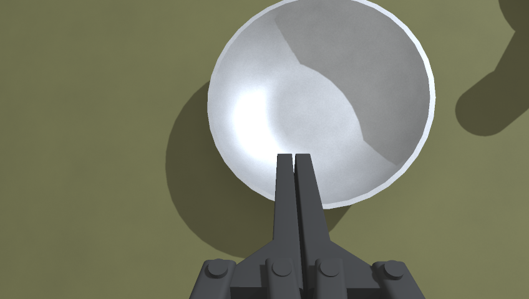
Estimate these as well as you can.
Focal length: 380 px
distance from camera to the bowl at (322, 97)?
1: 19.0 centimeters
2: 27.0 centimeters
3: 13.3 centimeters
2
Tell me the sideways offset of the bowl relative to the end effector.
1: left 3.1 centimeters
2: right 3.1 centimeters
2
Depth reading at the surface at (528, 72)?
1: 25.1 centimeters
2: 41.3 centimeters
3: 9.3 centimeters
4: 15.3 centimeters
1
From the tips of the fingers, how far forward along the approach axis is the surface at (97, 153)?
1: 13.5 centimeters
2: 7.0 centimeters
1
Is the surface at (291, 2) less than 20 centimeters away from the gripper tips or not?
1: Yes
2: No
1
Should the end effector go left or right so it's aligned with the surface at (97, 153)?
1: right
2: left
2
